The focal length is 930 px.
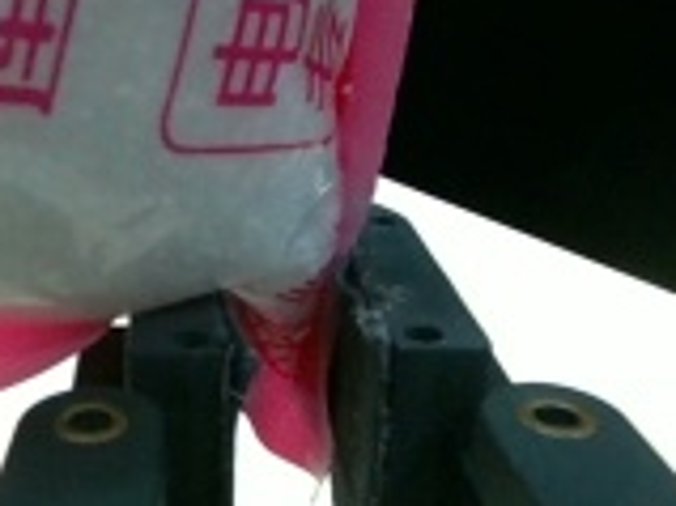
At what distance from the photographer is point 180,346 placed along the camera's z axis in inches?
3.02

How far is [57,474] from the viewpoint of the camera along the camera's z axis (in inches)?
2.53

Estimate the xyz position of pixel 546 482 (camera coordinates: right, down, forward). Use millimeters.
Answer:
(14, 16, 68)

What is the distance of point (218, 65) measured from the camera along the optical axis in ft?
0.229

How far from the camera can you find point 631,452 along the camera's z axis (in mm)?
72

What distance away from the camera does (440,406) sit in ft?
0.262

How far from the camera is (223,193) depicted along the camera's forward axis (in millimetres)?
76

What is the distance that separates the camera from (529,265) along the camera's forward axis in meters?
0.325

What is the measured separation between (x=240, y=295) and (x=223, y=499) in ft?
0.060

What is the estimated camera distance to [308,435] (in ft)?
0.310

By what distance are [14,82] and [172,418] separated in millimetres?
31

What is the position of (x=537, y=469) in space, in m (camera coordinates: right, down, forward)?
(0.014, 0.015, 0.070)

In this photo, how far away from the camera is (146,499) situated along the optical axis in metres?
0.062

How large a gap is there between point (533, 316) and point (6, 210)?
0.817 ft

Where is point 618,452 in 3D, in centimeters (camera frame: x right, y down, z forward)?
(2.0, 1.4, 7.2)
